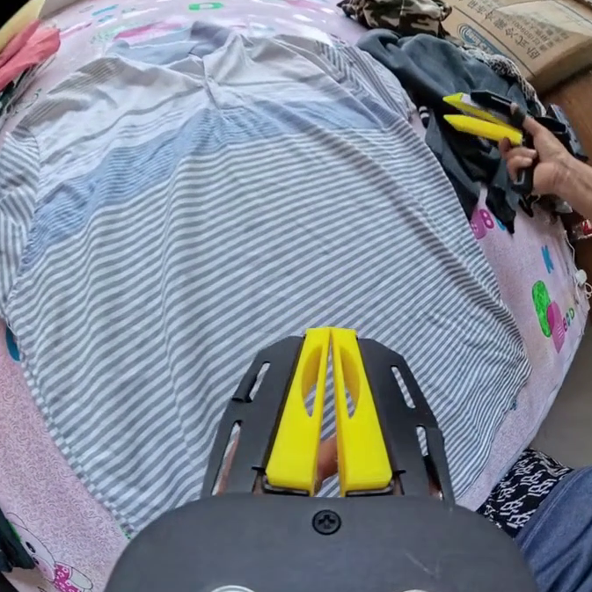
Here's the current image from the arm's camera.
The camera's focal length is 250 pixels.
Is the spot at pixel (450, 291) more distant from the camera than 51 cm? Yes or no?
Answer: No
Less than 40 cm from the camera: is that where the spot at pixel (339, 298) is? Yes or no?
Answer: Yes
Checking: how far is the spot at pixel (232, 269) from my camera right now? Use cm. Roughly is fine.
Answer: Roughly 22 cm
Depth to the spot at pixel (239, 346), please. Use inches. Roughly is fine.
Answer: Roughly 8 in
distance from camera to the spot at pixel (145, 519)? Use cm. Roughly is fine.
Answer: Roughly 13 cm
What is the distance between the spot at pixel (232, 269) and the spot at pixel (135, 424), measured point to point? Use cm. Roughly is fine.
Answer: Roughly 15 cm
